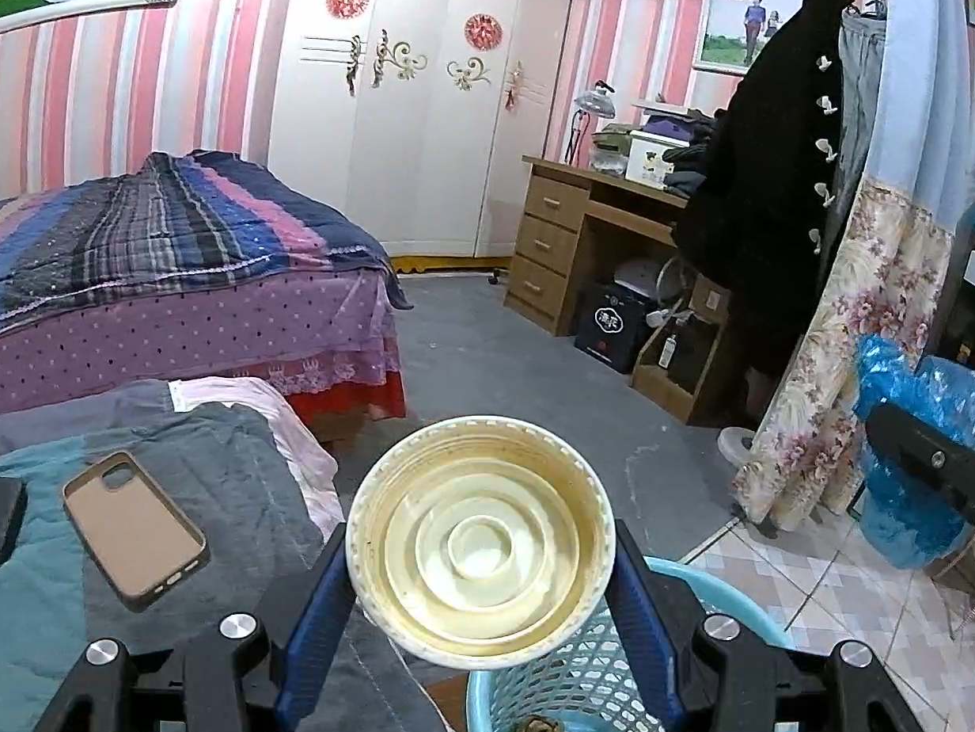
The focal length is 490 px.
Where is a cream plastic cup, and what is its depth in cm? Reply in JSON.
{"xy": [480, 538], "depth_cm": 11.5}
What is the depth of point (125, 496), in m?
0.304
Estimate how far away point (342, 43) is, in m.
1.687
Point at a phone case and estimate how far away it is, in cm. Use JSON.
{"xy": [134, 530], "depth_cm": 28.1}
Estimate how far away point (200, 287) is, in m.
0.768
